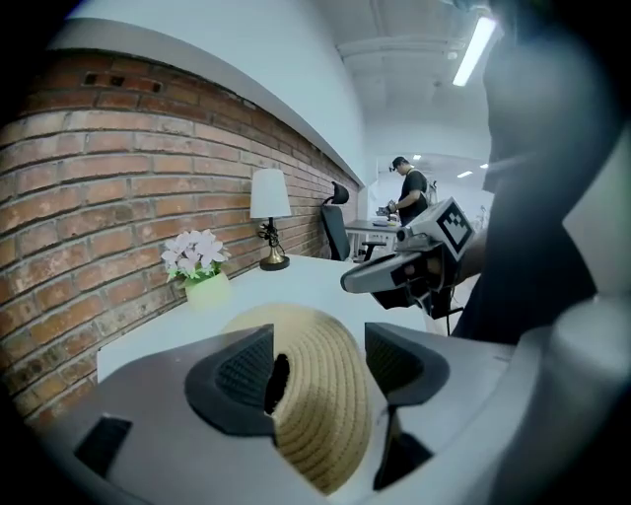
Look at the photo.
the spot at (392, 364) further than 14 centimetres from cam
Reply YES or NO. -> NO.
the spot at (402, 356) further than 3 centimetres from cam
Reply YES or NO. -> YES.
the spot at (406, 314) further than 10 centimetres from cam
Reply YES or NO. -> YES.
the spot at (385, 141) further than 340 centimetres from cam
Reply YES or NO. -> NO.
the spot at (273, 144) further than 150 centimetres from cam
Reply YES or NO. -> NO.
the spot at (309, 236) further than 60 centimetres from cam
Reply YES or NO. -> YES.
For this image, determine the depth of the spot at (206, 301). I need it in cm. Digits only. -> 32.6
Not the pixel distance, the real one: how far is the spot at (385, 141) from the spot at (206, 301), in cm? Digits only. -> 323.6
